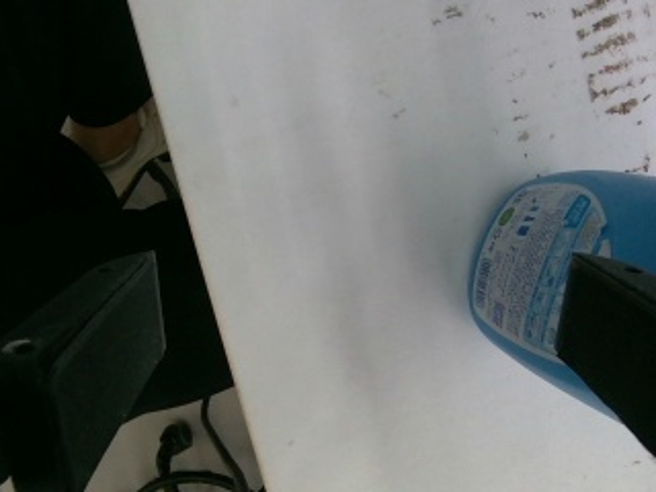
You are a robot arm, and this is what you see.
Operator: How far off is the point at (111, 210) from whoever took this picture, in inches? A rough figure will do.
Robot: 19 in
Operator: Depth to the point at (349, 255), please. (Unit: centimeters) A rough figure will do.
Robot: 24 cm
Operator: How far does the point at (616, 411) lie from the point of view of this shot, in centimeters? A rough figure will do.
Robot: 8 cm
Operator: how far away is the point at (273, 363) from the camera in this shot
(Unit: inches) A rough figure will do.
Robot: 10 in
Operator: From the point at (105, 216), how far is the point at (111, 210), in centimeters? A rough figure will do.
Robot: 5 cm
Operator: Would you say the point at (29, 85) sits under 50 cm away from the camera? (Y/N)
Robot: Y
